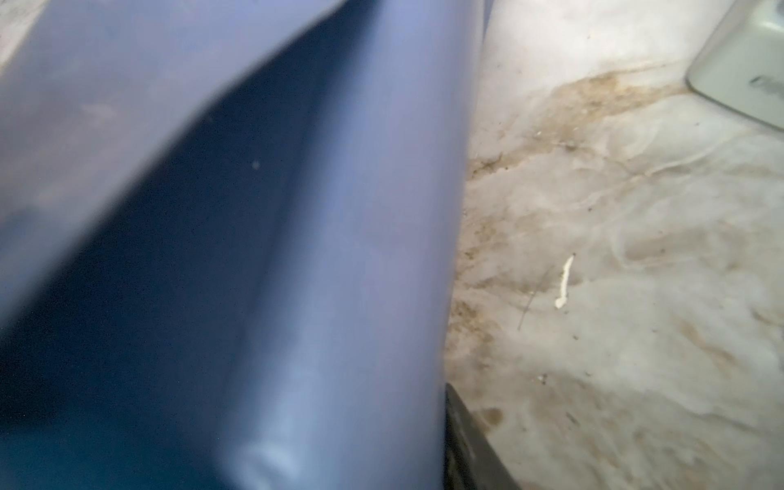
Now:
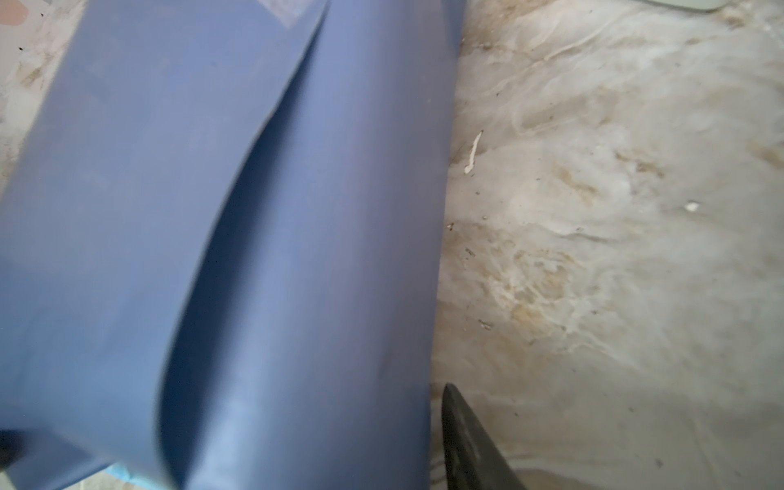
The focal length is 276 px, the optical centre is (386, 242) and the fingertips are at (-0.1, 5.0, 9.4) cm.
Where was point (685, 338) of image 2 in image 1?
out of view
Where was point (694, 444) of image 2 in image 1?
out of view
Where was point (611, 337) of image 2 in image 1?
out of view
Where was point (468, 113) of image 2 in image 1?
[554, 228]
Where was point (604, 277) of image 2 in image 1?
[760, 482]
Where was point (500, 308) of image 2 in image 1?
out of view
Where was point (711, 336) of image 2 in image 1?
out of view
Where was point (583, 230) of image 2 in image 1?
[723, 410]
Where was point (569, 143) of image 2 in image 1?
[691, 289]
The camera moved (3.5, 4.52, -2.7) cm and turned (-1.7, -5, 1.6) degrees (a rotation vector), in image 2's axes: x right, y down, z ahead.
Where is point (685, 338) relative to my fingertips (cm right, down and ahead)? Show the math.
In image 1: out of view, so can't triangulate
Depth ~ 8.4 cm
Right of the camera ~ 9.2 cm
Down from the camera ~ 2.7 cm
Offset = (right, down, depth) - fingertips = (9.2, 2.7, 8.4) - (-0.1, 5.0, 9.4) = (9.3, -2.3, -1.0) cm
Between the fingers? no
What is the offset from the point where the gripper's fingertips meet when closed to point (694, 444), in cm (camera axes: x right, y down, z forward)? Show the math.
In image 1: out of view, so can't triangulate
Depth ~ 7.8 cm
Right of the camera ~ 8.8 cm
Down from the camera ~ 5.4 cm
Offset = (right, down, depth) - fingertips = (8.8, 5.4, 7.8) - (-0.1, 5.0, 9.4) = (8.9, 0.4, -1.6) cm
Between the fingers? no
